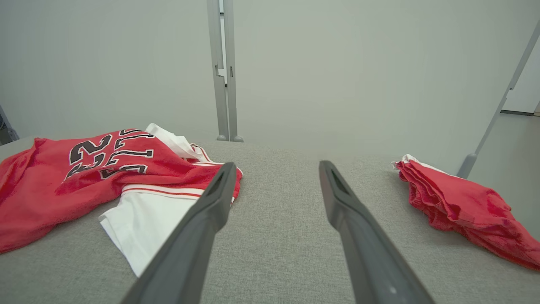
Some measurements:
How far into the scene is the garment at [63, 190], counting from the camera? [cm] I'd estimate 28.9cm.
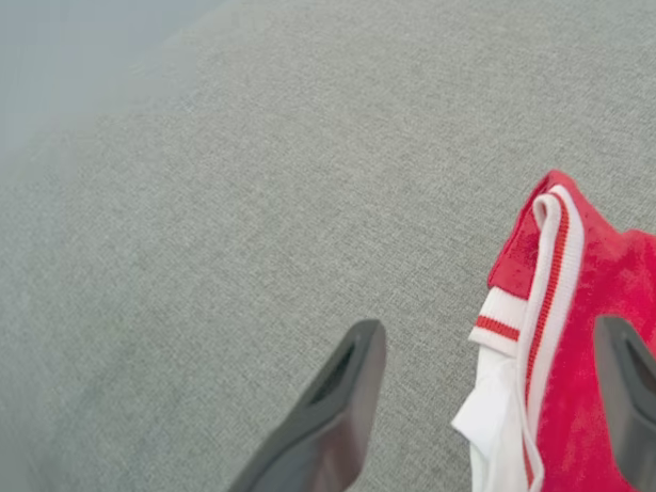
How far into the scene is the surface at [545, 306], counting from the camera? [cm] I'd estimate 13.0cm.
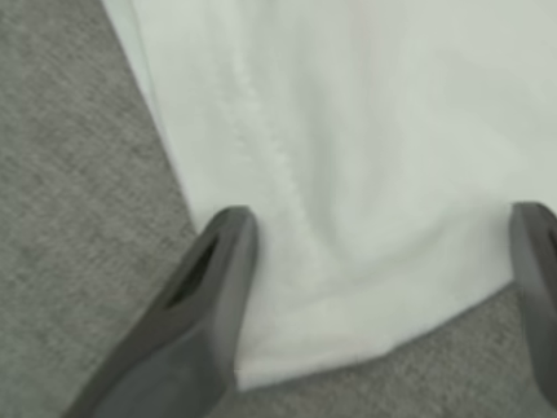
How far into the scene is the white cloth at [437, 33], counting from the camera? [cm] I'd estimate 10.8cm.
